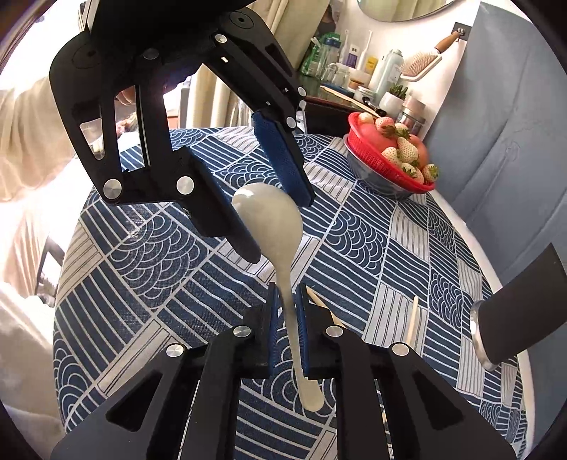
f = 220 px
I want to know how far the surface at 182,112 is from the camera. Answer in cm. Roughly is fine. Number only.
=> 86
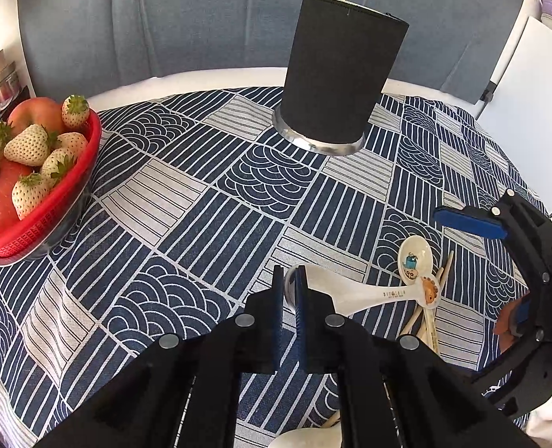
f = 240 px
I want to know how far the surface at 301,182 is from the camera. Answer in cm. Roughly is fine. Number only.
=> 22
